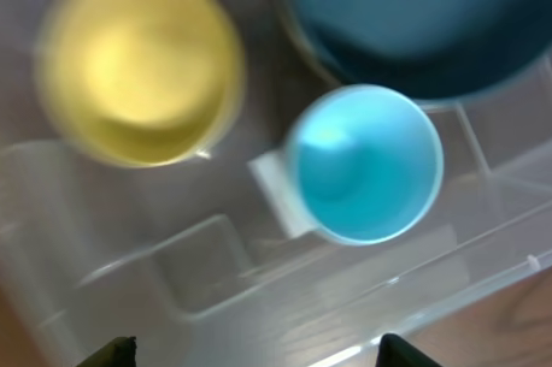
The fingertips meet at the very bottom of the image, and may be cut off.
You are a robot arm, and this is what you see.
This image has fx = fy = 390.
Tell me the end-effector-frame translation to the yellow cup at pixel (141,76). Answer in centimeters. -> 7.7 centimeters left, 3.9 centimeters up, 23.0 centimeters forward
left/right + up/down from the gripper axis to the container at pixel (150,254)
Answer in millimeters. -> 81 millimeters left, 100 millimeters down
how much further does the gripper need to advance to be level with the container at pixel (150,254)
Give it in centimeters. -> Approximately 21.0 centimeters
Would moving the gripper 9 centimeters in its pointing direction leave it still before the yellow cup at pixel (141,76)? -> Yes
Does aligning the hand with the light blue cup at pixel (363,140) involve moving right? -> Yes
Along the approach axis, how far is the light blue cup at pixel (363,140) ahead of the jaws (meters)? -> Approximately 0.188 meters
